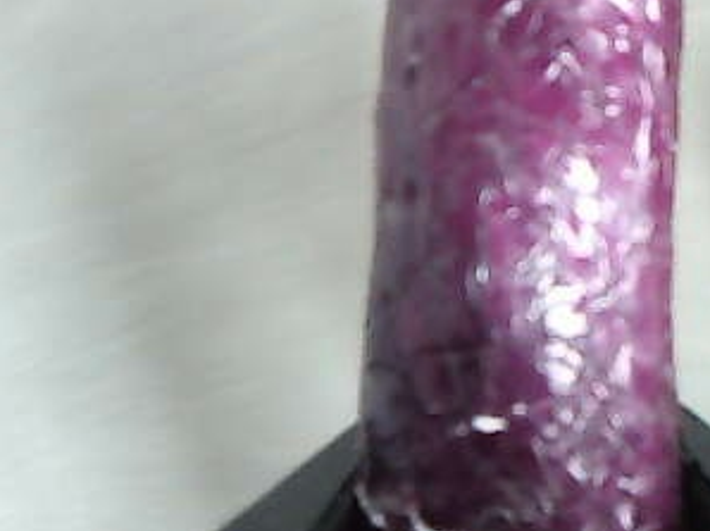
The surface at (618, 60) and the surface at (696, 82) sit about 32.5 centimeters from each other.
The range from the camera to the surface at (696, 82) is 39.6 centimeters.
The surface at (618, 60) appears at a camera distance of 9.3 centimeters.
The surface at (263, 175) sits 39.4 centimeters from the camera.
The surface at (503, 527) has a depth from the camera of 9.4 centimeters.
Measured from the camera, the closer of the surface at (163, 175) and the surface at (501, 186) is the surface at (501, 186).
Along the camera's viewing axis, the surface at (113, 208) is 39.3 centimeters out.
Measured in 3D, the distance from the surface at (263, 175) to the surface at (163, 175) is 3.4 centimeters.
